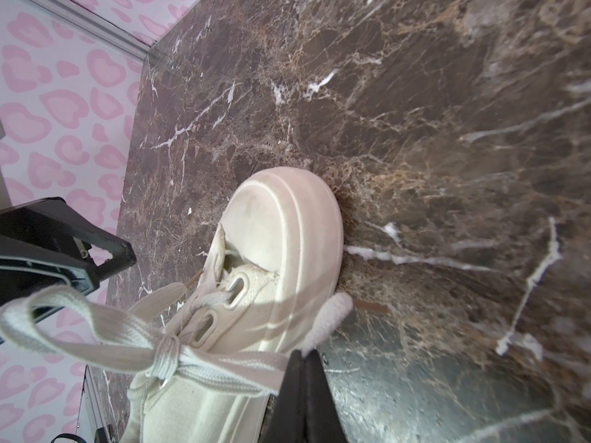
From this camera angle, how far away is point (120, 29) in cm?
57.1

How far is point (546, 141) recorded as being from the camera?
9.6 centimetres

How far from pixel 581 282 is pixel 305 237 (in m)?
0.109

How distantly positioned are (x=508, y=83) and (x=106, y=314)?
0.211 meters

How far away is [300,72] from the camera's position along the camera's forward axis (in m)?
0.203

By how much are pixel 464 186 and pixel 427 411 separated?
0.102 meters

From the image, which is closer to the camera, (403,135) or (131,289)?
(403,135)

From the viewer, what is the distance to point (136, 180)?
0.509 metres

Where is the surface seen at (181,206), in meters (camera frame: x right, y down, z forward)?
(-0.154, -0.019, 0.344)

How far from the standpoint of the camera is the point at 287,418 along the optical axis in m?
0.063

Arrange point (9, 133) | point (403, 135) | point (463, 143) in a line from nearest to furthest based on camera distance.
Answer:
point (463, 143) < point (403, 135) < point (9, 133)

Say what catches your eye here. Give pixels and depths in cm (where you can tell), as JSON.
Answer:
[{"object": "lace", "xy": [330, 318]}, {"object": "knot", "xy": [169, 353], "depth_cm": 13.0}]

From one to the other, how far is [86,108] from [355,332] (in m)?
0.735

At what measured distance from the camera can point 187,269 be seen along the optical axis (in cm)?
31.0

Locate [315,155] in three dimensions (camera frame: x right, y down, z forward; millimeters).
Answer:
(15, -45, 183)

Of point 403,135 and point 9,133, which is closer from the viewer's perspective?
point 403,135

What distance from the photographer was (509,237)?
0.101m

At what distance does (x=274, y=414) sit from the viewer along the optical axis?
0.065 m
